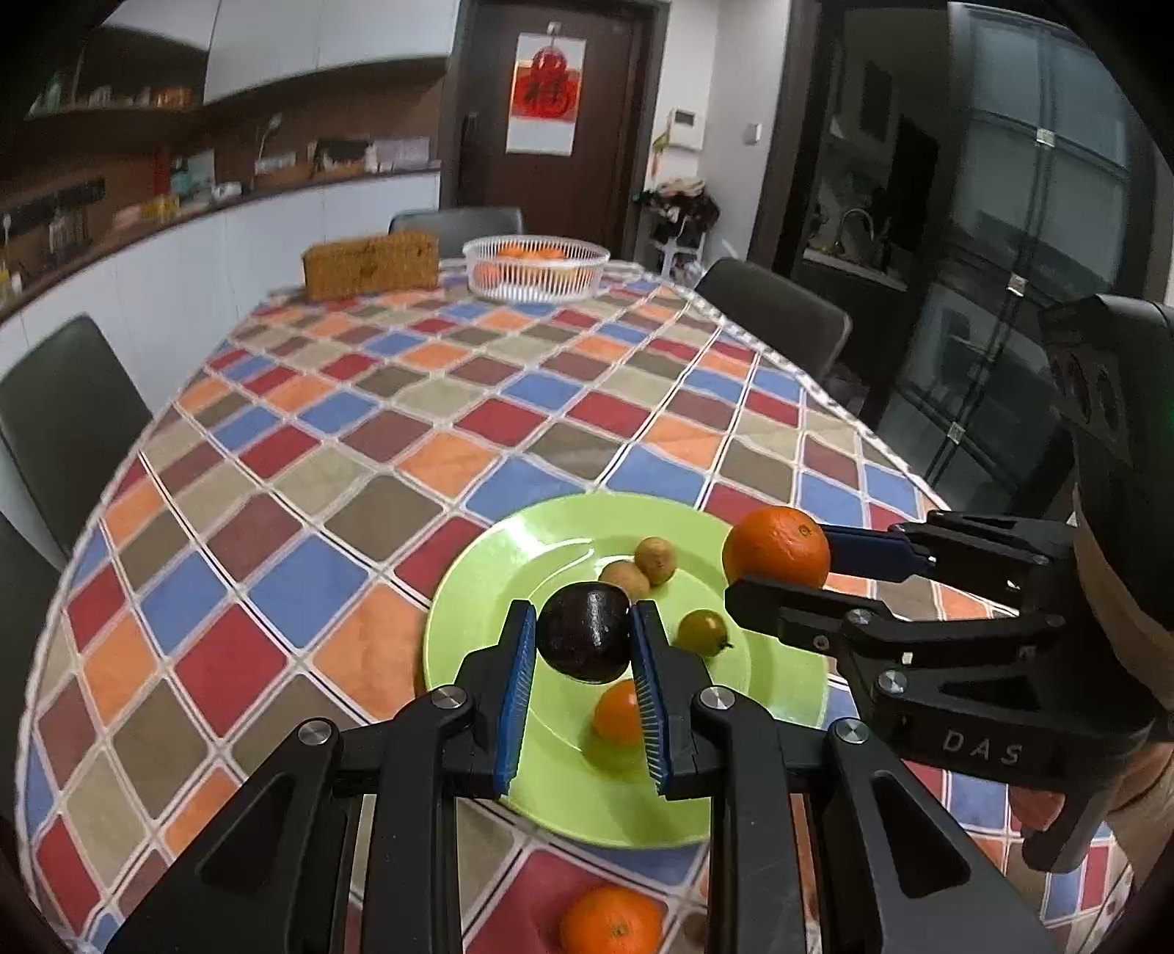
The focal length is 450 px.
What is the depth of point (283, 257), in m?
1.29
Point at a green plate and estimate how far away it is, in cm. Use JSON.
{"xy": [484, 587], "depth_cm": 24.2}
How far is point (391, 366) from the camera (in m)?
0.47
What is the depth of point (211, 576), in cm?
23.0
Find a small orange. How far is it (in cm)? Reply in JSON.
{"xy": [615, 711], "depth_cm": 18.1}
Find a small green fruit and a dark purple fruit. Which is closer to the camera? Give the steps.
Small green fruit: pixel (702, 630), depth ≈ 22.2 cm
Dark purple fruit: pixel (585, 631), depth ≈ 11.3 cm
Comparison: 11.3 < 22.2
Answer: dark purple fruit
